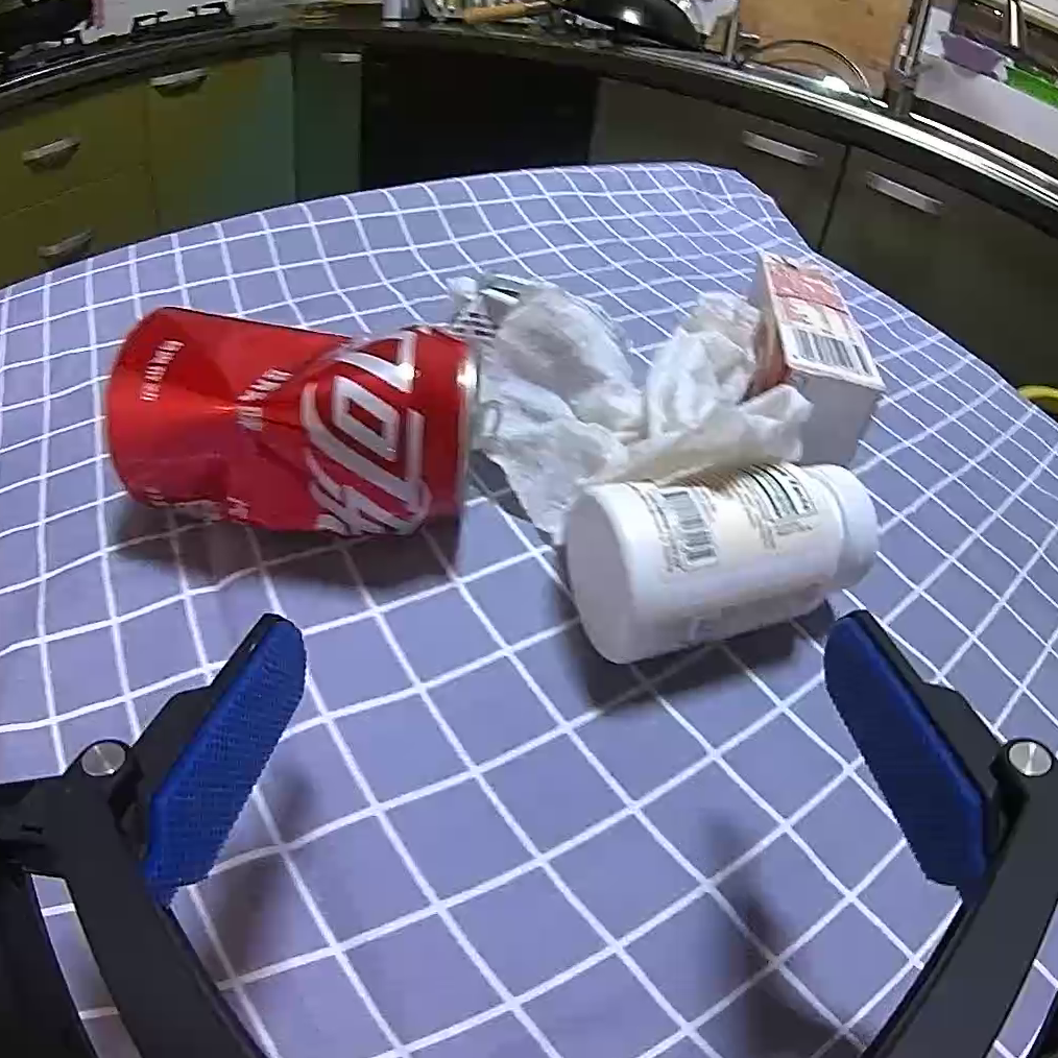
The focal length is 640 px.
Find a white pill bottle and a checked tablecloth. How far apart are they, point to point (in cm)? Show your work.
White pill bottle: pixel (720, 557), depth: about 15.1 cm
Checked tablecloth: pixel (511, 802), depth: about 13.6 cm
Gap across the image: about 7.7 cm
Depth gap = 15.1 - 13.6 = 1.5 cm
Distance = sqrt(gap across the image^2 + depth gap^2) = sqrt(7.7^2 + 1.5^2) = 7.8 cm
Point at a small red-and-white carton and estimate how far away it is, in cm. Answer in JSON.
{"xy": [813, 342], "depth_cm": 21.8}
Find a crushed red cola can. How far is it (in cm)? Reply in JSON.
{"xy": [291, 427], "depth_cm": 15.5}
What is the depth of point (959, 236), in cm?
68.2
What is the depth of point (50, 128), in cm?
87.1
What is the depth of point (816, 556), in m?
0.160
